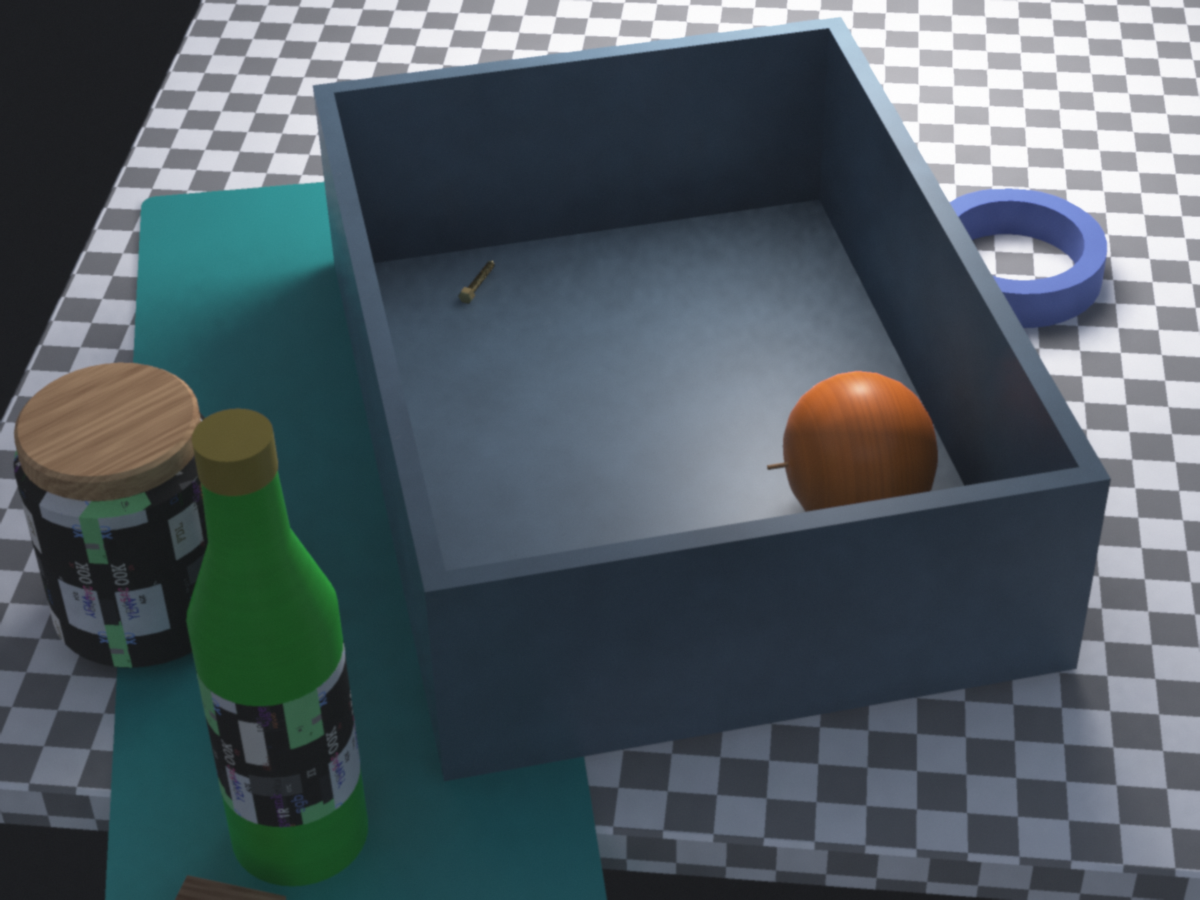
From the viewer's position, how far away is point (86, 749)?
1.014 meters

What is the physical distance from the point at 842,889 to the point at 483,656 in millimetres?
1217

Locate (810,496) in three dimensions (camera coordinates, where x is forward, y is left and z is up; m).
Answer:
(1.071, -0.102, -0.022)

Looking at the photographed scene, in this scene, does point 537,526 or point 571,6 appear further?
point 571,6

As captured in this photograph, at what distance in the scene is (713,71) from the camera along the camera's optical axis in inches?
49.03

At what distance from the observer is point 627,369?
1204 millimetres

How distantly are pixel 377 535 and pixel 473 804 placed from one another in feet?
0.599

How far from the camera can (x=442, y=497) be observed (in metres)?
1.130

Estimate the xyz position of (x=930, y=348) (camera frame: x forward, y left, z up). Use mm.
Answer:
(1149, -171, 53)

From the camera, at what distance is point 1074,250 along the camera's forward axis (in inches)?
50.09

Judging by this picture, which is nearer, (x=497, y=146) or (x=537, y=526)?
(x=537, y=526)

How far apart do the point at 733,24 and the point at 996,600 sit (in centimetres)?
60.8

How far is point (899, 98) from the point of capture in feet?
4.625

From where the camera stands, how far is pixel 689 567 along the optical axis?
938 millimetres

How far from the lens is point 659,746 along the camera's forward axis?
100.8 centimetres

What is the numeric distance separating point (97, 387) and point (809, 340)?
403 millimetres
